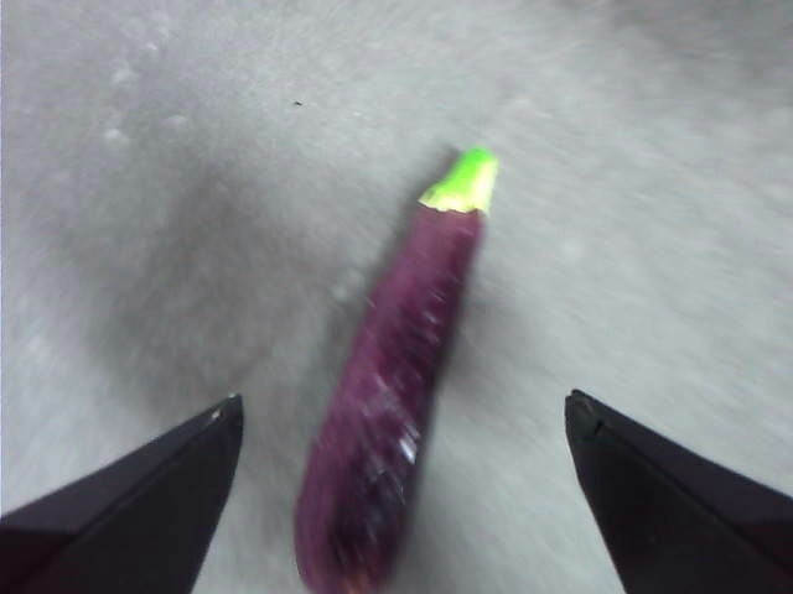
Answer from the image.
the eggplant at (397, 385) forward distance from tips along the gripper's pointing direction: 6.8 centimetres
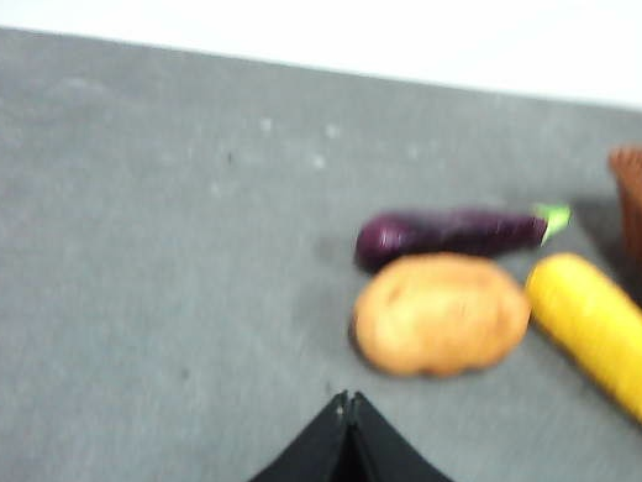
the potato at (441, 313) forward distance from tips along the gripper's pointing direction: 13.8 centimetres
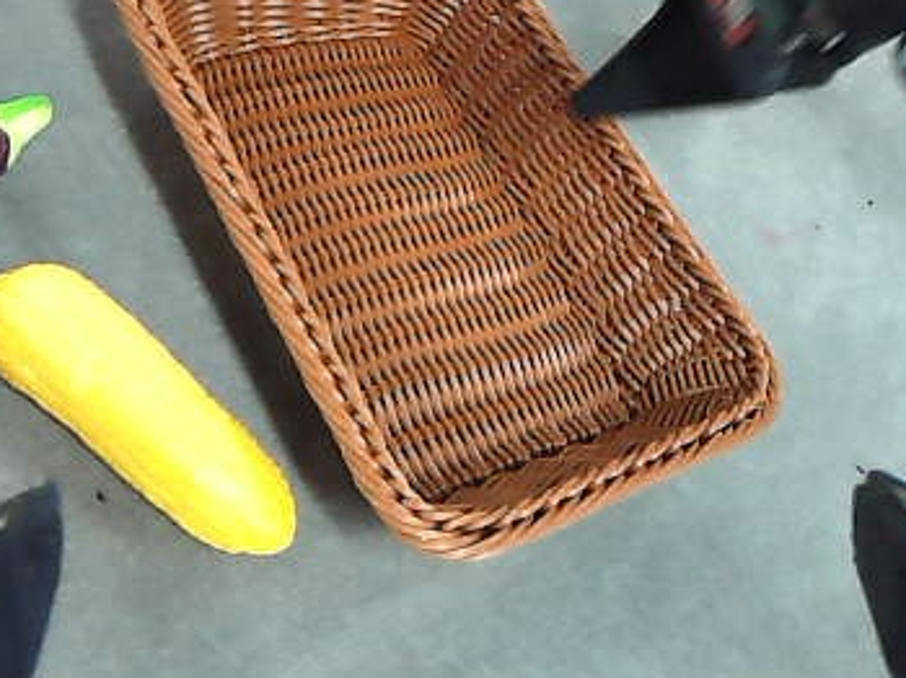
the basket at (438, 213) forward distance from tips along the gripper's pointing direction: 39.7 centimetres
